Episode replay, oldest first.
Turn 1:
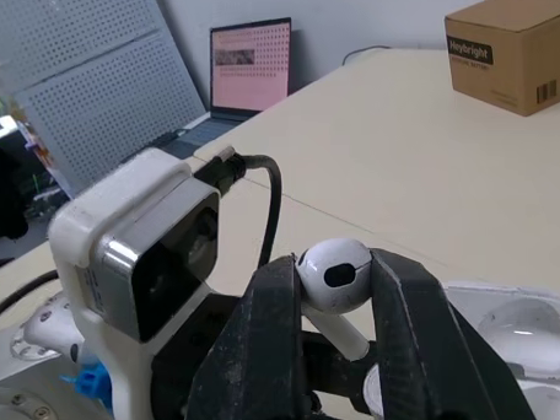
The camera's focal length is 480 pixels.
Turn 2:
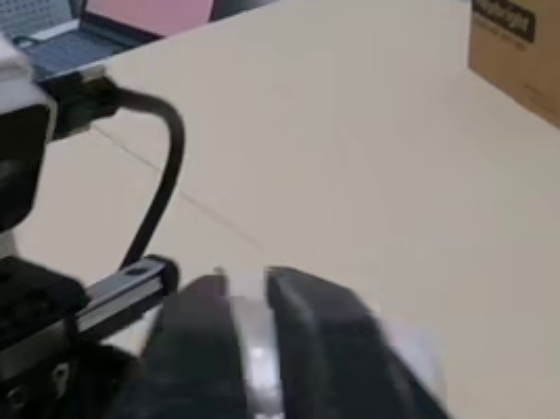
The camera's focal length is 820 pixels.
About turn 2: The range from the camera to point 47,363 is 20.0 centimetres.
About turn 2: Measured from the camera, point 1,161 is 18.0 centimetres away.
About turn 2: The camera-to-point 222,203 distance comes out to 53.2 centimetres.
